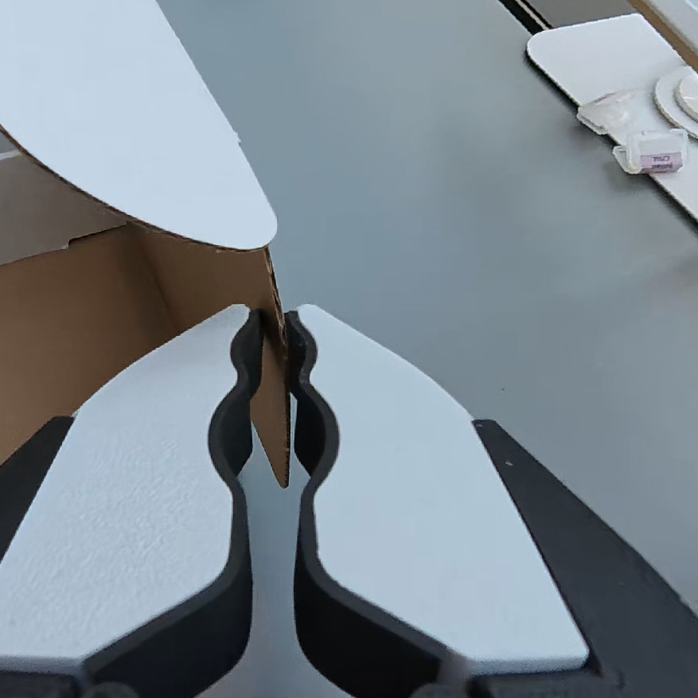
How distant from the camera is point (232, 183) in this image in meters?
0.111

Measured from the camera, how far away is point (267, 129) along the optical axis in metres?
0.378

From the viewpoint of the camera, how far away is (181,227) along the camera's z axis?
0.327 feet

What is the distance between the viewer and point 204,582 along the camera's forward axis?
0.228ft

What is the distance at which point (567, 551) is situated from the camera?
0.078 m

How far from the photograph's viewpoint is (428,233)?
0.348 metres

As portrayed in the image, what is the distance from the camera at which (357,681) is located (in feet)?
0.241

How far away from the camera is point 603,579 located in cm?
7.6

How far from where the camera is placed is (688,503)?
0.281 m
